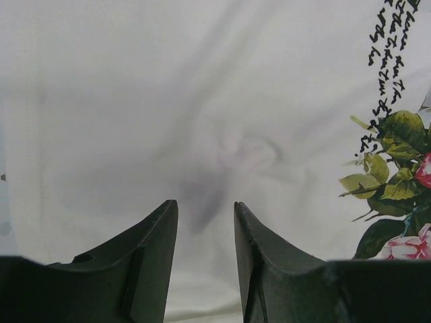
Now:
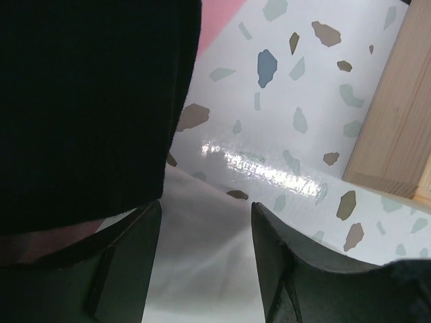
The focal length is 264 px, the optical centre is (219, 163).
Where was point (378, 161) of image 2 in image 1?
out of view
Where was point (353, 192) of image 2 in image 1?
out of view
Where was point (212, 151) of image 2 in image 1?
out of view
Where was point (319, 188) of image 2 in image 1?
out of view
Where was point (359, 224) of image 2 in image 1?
out of view
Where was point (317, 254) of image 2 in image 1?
on the gripper
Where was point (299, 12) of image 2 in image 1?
out of view
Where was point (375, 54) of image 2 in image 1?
out of view
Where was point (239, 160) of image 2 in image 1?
out of view
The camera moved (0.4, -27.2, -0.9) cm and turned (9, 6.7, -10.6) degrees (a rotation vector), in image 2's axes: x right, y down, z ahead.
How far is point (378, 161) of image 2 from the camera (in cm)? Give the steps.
Match in image 1: out of view, so can't triangulate
Depth ≈ 14.4 cm
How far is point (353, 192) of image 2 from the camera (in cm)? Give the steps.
Match in image 1: out of view, so can't triangulate
Depth ≈ 17.2 cm
